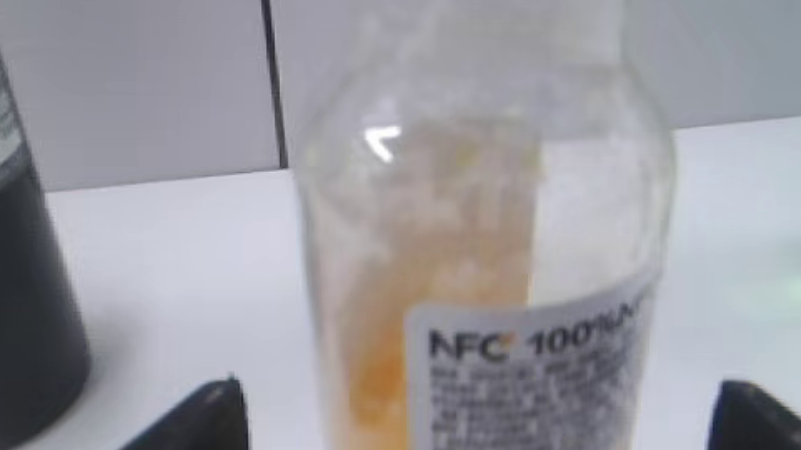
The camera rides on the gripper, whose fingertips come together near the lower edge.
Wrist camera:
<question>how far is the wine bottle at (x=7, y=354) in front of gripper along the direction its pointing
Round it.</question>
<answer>About 9 cm.</answer>
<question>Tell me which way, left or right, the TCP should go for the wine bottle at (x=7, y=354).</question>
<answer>Left, as far as I can tell.</answer>
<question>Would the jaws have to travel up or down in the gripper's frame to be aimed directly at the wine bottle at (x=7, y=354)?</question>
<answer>It's down.</answer>
